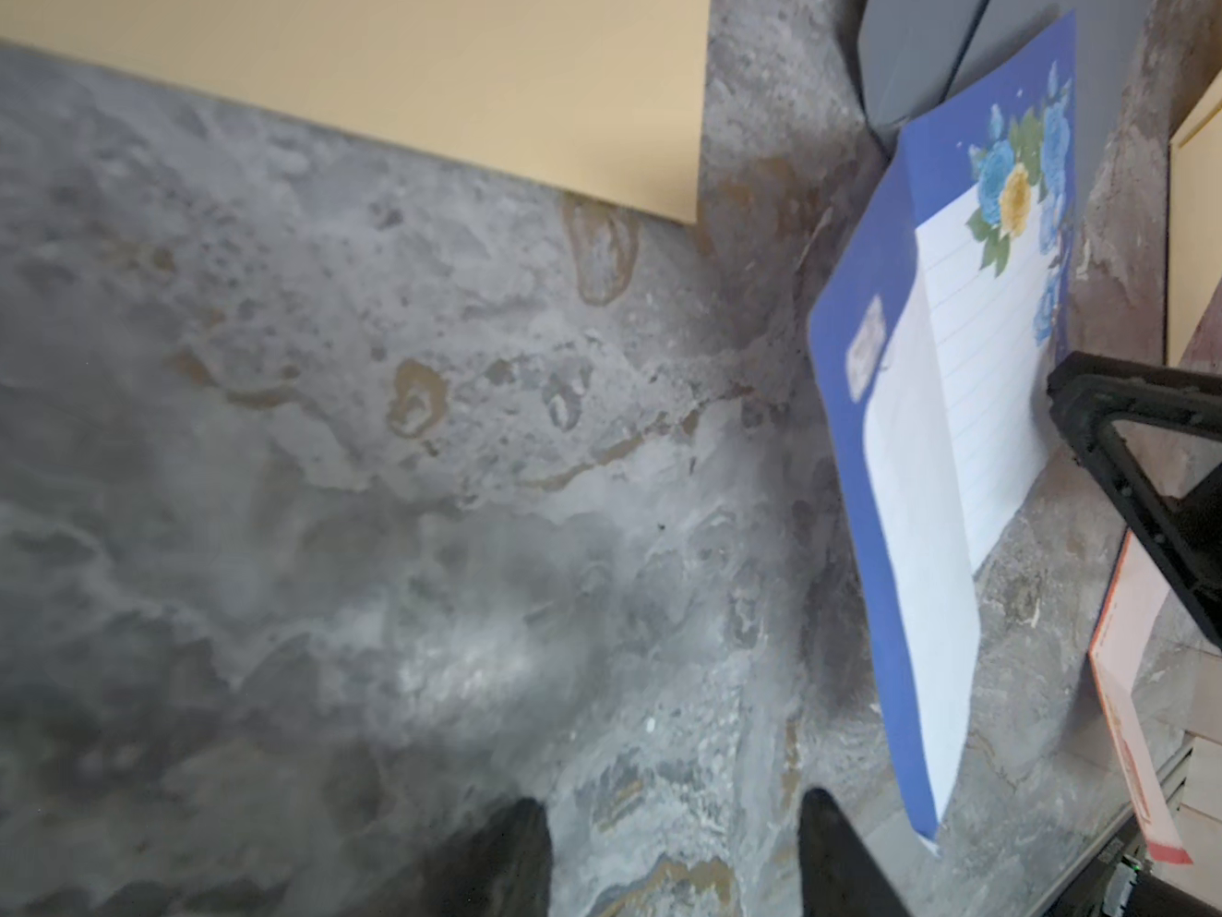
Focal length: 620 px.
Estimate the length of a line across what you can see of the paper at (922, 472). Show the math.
Actual size ~ 13.5 cm
Opposite edges: (895, 771), (957, 96)
Apparent size = sqrt((957 - 895)**2 + (771 - 96)**2) = 678 px
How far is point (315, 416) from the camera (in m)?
0.069
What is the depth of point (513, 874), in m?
0.076
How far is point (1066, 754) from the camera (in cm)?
30.1
